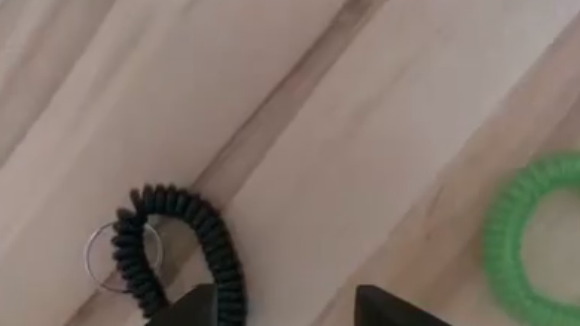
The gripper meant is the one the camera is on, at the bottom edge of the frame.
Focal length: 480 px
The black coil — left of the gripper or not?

Yes.

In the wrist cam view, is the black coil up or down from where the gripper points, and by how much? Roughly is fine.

Up 12 millimeters.

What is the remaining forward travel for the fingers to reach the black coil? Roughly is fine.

46 millimeters.

